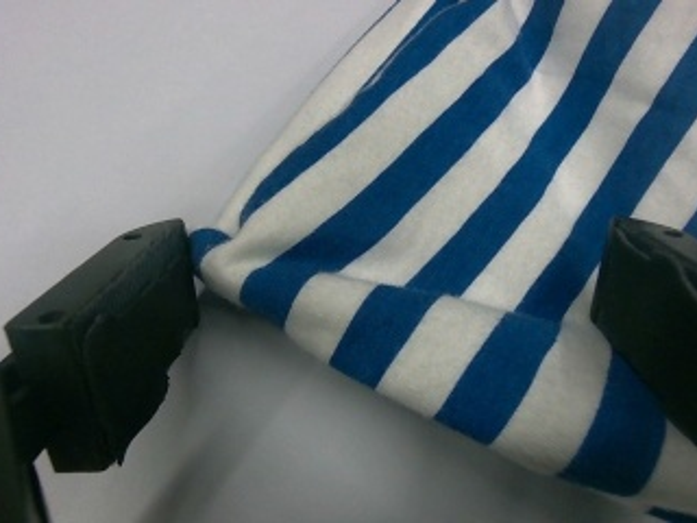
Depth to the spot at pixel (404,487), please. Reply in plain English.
The depth is 8.7 cm.
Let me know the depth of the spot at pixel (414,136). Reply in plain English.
9.3 cm, roughly.
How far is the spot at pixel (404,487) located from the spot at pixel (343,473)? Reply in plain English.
They're about 1.1 cm apart.
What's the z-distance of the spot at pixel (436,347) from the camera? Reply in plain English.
About 7.2 cm.
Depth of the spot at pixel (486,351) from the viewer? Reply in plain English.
Roughly 7.2 cm.
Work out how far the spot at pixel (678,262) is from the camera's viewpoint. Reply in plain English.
Close to 6.7 cm.
